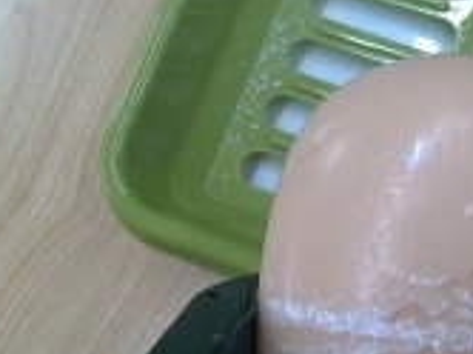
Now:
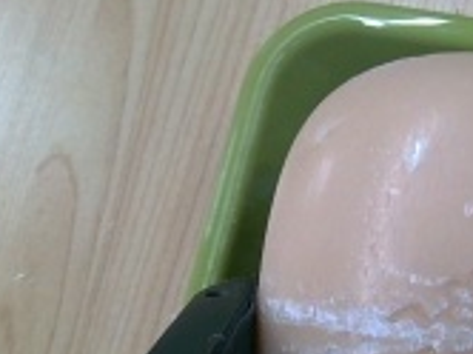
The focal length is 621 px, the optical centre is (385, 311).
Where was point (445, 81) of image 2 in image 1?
moved
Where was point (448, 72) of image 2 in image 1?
moved
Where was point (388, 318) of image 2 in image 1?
moved
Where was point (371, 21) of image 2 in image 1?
out of view
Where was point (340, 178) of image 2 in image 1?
moved
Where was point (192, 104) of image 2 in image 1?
out of view
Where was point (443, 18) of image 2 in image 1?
out of view
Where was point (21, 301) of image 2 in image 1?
[44, 5]
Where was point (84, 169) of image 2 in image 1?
out of view
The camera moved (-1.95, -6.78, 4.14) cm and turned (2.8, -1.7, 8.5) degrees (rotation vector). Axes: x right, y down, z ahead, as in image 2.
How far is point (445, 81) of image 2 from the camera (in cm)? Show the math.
In image 1: it moved, so can't triangulate
Depth ≈ 8.1 cm
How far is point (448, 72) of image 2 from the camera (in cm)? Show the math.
In image 1: it moved, so can't triangulate
Depth ≈ 8.2 cm
